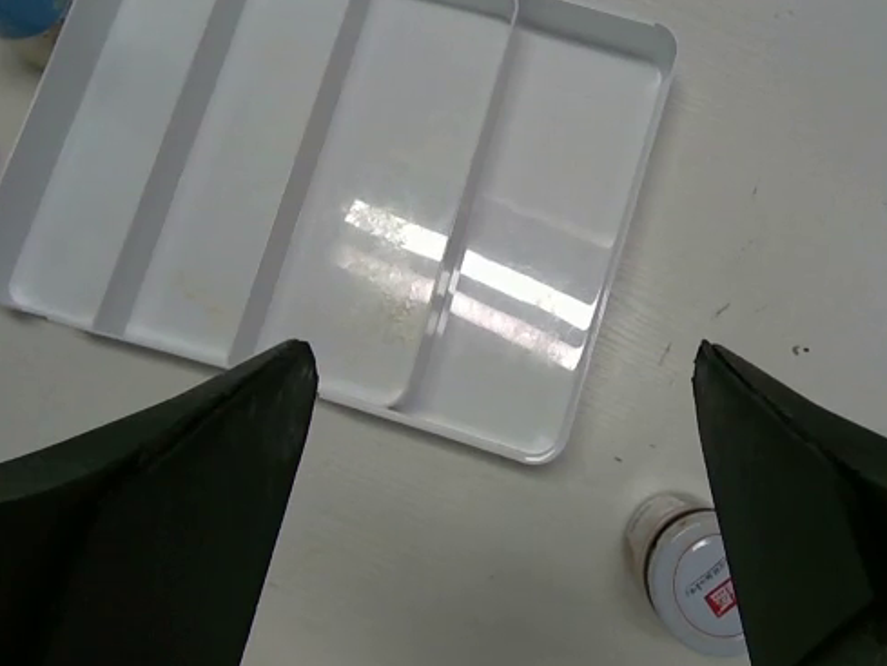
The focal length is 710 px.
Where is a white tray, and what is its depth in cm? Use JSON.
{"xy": [370, 158], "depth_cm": 44.6}
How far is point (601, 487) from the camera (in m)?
0.41
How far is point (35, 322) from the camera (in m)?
0.43
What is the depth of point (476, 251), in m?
0.44
